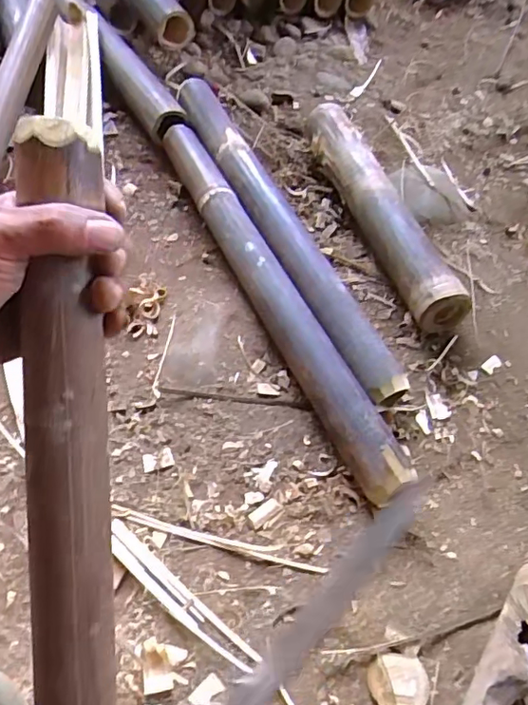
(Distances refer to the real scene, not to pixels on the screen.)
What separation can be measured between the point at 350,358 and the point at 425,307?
10.7 centimetres

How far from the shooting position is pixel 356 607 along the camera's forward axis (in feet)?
1.490

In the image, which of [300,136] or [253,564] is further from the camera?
[300,136]

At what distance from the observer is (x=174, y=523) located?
1.598ft

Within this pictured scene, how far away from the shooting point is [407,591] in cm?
46.7

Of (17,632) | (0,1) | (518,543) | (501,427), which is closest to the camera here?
(17,632)

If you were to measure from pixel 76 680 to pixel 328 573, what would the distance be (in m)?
0.236

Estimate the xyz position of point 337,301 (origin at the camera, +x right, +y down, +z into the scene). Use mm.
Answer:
(78, -54, 587)

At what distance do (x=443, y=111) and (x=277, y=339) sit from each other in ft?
1.972

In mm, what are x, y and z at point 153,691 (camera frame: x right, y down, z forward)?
(-83, 253, 412)

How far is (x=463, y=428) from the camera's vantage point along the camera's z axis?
572 millimetres

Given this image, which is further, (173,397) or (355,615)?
(173,397)

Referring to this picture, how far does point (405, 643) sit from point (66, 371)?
1.132 feet

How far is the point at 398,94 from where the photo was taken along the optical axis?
0.967 meters

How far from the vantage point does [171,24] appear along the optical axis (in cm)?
85.0

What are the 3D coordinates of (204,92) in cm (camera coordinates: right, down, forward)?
(-9.0, -39.4, 83.4)

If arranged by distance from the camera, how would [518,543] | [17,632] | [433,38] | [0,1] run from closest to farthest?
[17,632], [518,543], [0,1], [433,38]

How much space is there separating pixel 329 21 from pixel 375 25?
0.313 feet

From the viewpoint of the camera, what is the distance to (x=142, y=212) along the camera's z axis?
719 mm

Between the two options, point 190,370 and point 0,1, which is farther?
point 0,1

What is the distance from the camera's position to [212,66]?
938 millimetres

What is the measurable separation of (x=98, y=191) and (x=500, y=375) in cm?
48.5

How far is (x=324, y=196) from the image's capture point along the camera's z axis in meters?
0.777
